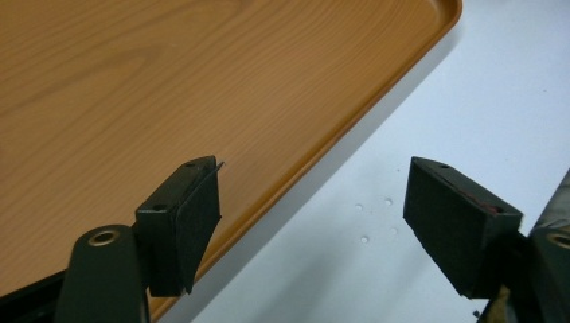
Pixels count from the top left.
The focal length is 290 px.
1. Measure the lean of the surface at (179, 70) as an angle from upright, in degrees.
89°
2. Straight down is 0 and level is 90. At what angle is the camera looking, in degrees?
23°
